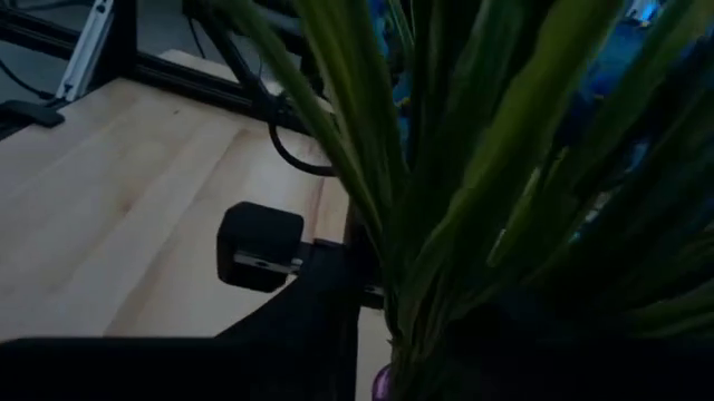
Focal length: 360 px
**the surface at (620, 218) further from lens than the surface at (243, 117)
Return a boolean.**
False

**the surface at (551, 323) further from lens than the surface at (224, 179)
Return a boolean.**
False

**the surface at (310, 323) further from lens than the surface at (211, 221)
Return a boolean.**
False

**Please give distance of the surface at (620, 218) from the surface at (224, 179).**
16.3 in

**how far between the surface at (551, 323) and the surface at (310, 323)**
1.7 in

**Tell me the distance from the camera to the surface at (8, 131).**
14.7 in

